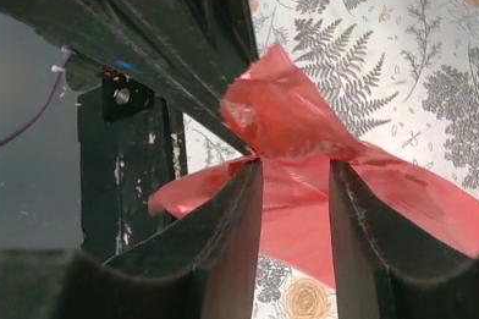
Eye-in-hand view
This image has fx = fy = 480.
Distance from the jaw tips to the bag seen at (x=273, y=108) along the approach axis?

Roughly 0.9 cm

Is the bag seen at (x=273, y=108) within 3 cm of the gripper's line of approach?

Yes

